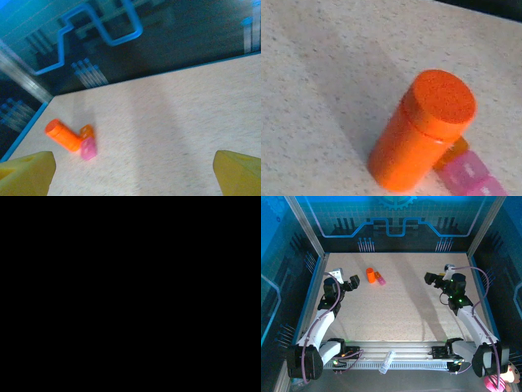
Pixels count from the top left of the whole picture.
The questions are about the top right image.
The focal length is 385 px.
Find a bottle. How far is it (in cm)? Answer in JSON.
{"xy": [420, 131], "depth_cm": 27.4}
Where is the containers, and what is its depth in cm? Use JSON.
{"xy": [477, 187], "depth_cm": 33.9}
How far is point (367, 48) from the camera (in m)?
0.447
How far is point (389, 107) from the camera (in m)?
0.399
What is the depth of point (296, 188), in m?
0.312
